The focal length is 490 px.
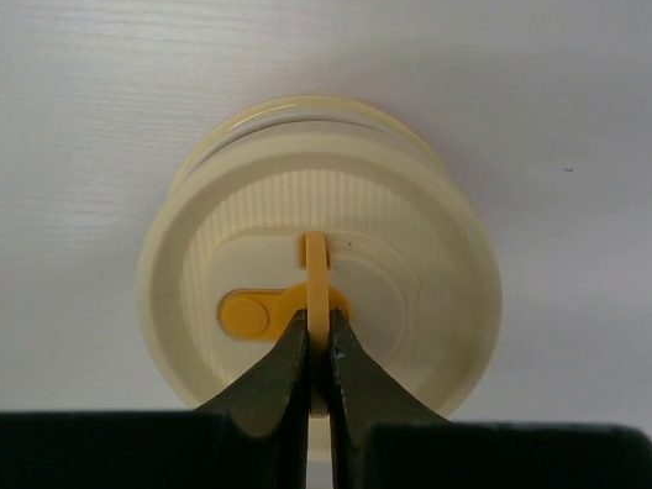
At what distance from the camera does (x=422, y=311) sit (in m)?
0.15

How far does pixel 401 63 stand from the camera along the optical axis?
205 mm

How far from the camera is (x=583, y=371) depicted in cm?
25.6

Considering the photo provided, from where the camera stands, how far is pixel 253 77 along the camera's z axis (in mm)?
208

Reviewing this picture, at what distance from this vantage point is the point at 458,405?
0.534 feet

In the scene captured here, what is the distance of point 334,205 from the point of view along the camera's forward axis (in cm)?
14.5

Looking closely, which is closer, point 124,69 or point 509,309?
point 124,69

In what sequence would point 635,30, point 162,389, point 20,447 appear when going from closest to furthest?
point 20,447 → point 635,30 → point 162,389

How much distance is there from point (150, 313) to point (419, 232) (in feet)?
0.30

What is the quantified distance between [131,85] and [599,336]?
25.8 centimetres

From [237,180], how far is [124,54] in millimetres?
105

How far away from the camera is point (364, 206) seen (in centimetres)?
14.4

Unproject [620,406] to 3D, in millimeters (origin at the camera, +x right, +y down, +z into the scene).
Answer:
(164, 90, 263)

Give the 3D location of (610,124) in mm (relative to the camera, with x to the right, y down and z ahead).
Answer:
(126, -53, 213)

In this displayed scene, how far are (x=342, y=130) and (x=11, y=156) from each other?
169mm

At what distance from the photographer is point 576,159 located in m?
0.22

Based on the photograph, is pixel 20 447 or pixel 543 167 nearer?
pixel 20 447

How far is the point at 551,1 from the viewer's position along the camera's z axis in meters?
0.20

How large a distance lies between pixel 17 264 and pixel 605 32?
28.9cm

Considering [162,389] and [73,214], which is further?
[162,389]

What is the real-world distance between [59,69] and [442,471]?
232 mm

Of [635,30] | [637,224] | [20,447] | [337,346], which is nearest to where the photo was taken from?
[20,447]

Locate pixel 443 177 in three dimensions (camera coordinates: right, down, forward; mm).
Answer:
(34, -19, 140)
